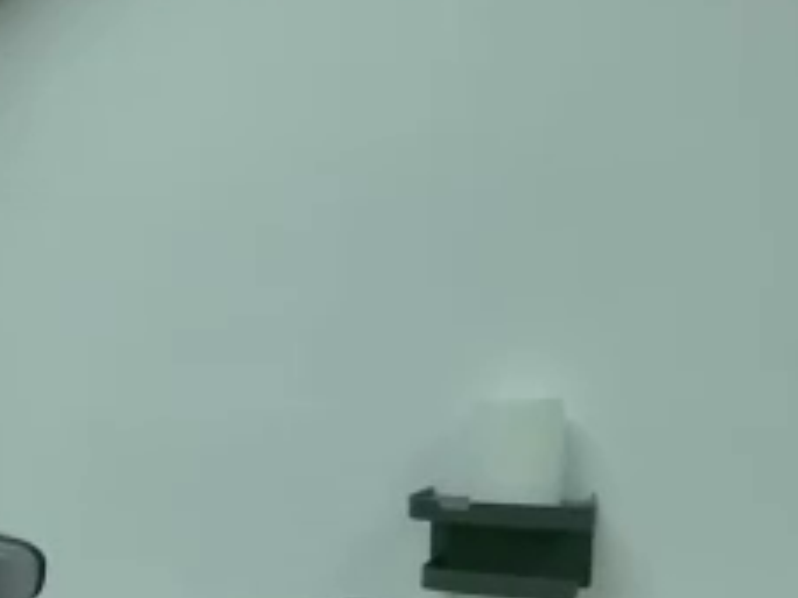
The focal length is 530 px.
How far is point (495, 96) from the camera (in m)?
0.605
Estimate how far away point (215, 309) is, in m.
0.730
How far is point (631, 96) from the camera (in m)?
0.533
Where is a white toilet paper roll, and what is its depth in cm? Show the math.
Location: (516, 438)
Edges: (511, 400), (511, 501)
Size in the image = 501 − 400 = 101 px
Physical size ≈ 9.1 cm
Depth = focal length × physical size ÷ size in the image = 530 × 9.1 ÷ 101 = 47.8 cm
